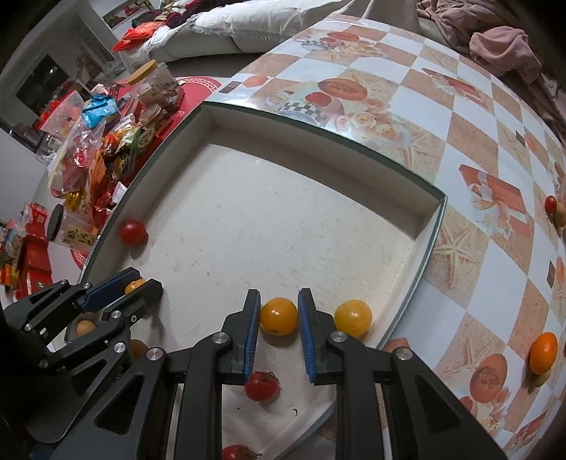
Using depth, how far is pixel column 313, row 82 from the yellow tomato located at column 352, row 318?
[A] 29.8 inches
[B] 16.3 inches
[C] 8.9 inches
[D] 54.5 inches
C
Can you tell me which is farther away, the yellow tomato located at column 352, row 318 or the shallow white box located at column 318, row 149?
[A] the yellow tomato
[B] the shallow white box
B
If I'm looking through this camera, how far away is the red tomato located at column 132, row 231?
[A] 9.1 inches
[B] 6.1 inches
B
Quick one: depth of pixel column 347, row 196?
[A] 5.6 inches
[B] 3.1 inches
A
